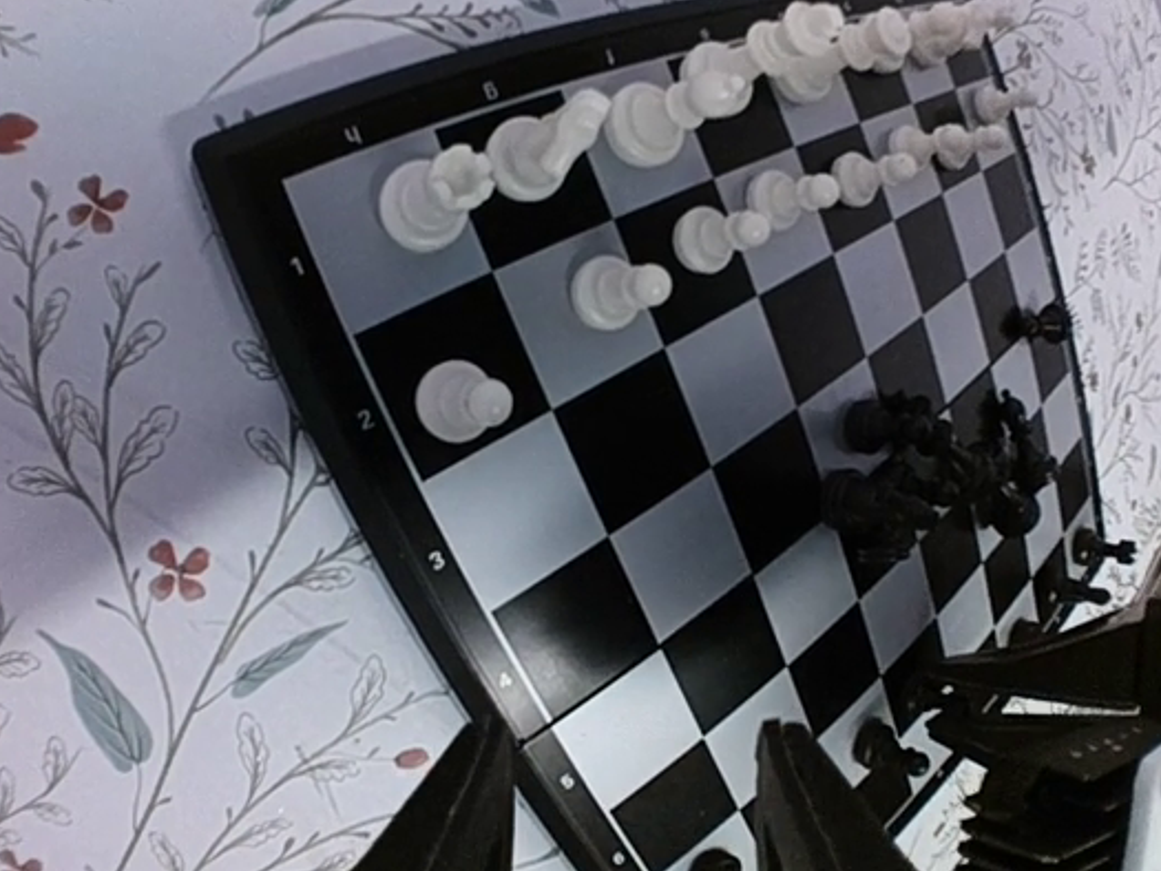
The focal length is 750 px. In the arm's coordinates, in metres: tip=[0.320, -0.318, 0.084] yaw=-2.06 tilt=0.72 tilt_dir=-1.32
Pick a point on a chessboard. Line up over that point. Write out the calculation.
Chessboard: at (618, 567)
Going straight down, the gripper lands at: (468, 630)
Offset right in the picture ≈ 0.036 m
Offset up in the picture ≈ 0.010 m
Picture right, in the arm's axes = (cos(yaw), sin(yaw)) = (cos(-2.06), sin(-2.06)) = (-0.470, -0.883)
Picture up, in the arm's axes = (-sin(yaw), cos(yaw)) = (0.883, -0.470)
Move = offset right · picture right + offset up · picture up = 0.036 · (-0.470, -0.883) + 0.010 · (0.883, -0.470) = (-0.008, -0.036) m
New position = tip + move = (0.320, -0.318) + (-0.008, -0.036) = (0.312, -0.354) m
Length of the move = √((-0.008)² + (-0.036)²) = 0.037 m
Already lined up (within 0.02 m)? 0.037 ≥ 0.02, so no
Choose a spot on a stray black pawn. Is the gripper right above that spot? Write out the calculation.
Stray black pawn: at (876, 750)
Going straight down, the gripper lands at: (468, 630)
Offset right in the picture ≈ 0.129 m
Offset up in the picture ≈ -0.065 m
Picture right, in the arm's axes = (cos(yaw), sin(yaw)) = (cos(-2.06), sin(-2.06)) = (-0.470, -0.883)
Picture up, in the arm's axes = (-sin(yaw), cos(yaw)) = (0.883, -0.470)
Move = offset right · picture right + offset up · picture up = 0.129 · (-0.470, -0.883) + (-0.065) · (0.883, -0.470) = (-0.118, -0.083) m
New position = tip + move = (0.320, -0.318) + (-0.118, -0.083) = (0.202, -0.401) m
Length of the move = √((-0.118)² + (-0.083)²) = 0.144 m
Lined up (within 0.02 m)? 0.144 ≥ 0.02, so no
